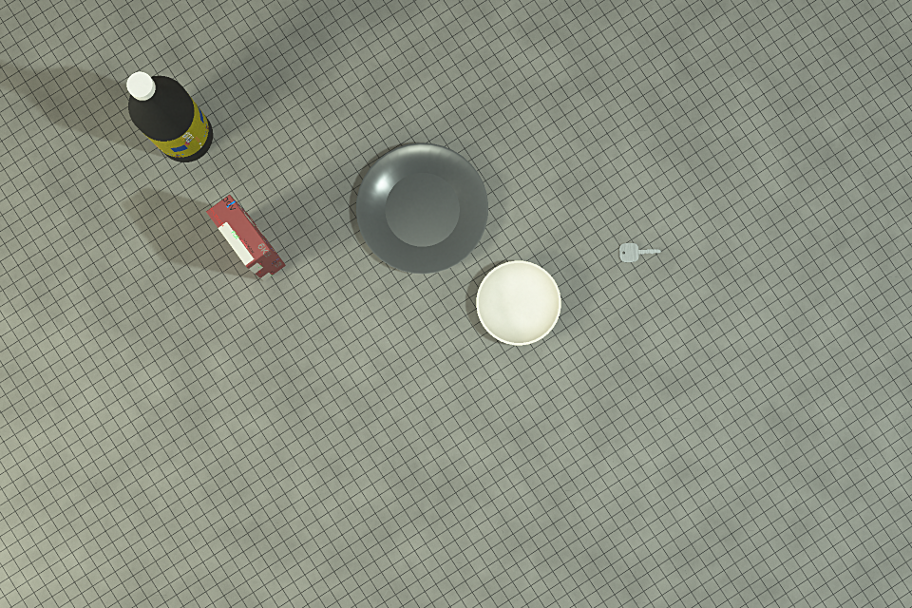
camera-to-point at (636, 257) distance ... 2.03 m.
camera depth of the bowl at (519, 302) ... 2.03 m.
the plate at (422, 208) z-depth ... 2.04 m.
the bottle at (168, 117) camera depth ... 1.84 m.
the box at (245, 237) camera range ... 1.86 m.
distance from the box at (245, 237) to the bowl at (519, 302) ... 0.39 m.
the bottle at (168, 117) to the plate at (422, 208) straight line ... 0.38 m.
